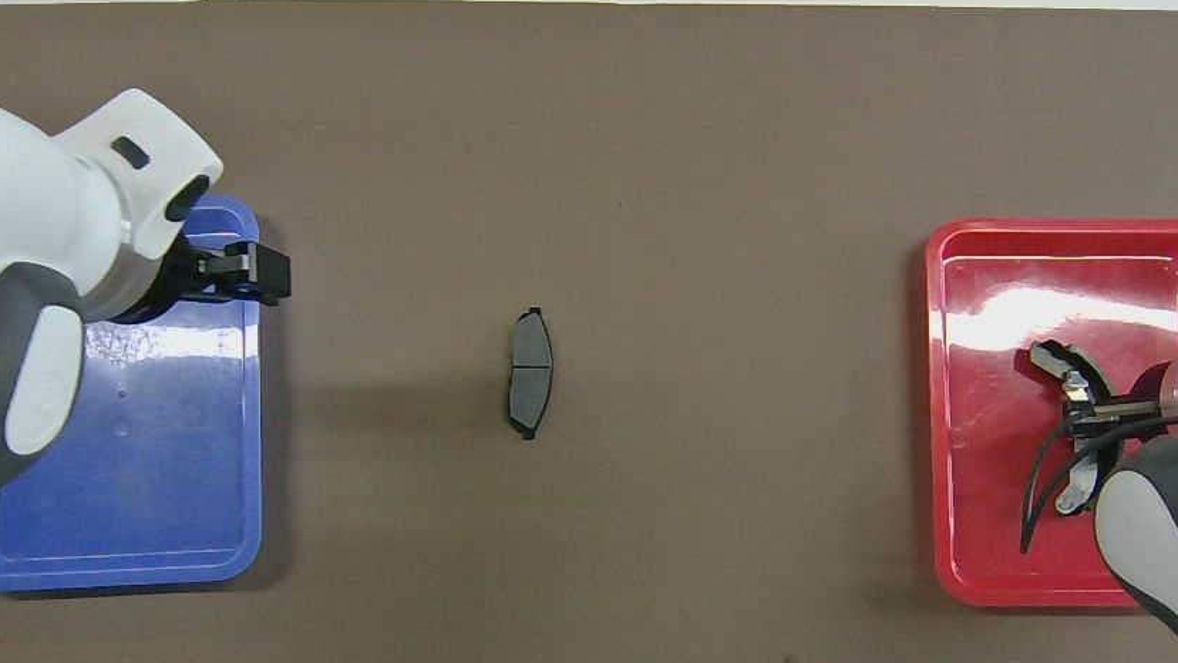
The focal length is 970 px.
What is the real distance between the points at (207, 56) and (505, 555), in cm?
53.2
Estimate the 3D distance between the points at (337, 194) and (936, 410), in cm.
56.7
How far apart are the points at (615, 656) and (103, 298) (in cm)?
50.0
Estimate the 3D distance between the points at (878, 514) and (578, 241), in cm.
35.9
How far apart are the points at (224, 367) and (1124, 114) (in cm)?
84.1
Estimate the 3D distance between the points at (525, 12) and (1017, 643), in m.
0.713
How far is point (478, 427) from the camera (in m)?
0.857
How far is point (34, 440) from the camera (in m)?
0.446
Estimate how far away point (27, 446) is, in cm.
44.3
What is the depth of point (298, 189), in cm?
88.4
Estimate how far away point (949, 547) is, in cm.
82.6
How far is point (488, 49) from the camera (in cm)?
89.5
